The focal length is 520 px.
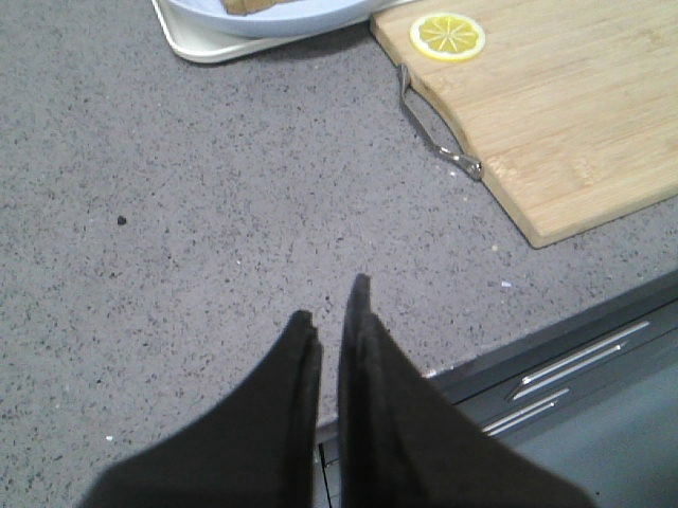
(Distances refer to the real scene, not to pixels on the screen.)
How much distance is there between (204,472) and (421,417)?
0.032 meters

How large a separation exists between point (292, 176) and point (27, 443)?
0.691 feet

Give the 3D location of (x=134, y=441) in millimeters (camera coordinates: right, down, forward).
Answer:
(-102, 105, 259)

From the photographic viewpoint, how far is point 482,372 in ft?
1.015

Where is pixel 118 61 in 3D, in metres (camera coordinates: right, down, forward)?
(-0.179, -0.136, 0.422)

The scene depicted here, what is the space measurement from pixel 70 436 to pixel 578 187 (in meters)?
0.316

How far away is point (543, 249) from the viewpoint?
0.316m

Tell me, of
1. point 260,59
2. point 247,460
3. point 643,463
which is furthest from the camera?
point 643,463

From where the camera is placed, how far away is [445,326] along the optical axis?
0.290 meters

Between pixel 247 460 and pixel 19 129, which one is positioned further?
pixel 19 129

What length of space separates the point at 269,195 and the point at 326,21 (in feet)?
0.499

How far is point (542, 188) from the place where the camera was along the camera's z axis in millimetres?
323

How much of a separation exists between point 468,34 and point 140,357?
1.066 ft

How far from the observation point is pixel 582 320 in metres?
0.304

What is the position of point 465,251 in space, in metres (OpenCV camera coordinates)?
(0.077, 0.013, 0.317)

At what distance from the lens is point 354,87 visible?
40.1cm

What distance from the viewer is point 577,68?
38.3 cm

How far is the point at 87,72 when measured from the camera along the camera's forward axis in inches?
16.35

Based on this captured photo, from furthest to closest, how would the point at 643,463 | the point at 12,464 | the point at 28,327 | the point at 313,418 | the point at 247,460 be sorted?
1. the point at 643,463
2. the point at 28,327
3. the point at 12,464
4. the point at 313,418
5. the point at 247,460

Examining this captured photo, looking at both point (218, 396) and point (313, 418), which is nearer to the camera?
point (313, 418)

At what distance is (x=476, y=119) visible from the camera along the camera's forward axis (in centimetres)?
35.6

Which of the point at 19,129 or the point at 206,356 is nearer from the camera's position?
the point at 206,356

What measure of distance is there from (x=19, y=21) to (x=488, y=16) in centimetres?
40.0
